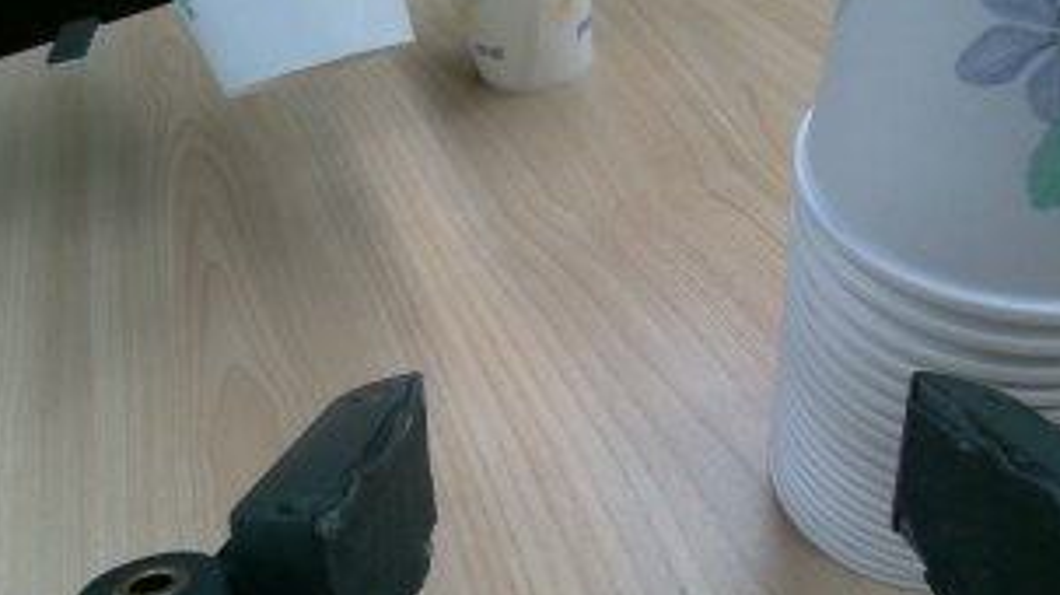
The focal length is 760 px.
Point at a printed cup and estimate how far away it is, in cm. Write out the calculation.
Location: (281, 19)
Edge pixels: (194, 29), (411, 29)
Size in pixels = 411 - 194 = 217 px
Real size ~ 5.3 cm
Distance = focal length * real size / size in pixels = 760 * 5.3 / 217 = 18.6 cm
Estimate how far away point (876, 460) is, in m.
0.15
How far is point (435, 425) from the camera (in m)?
0.23
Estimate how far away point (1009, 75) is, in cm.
8.8
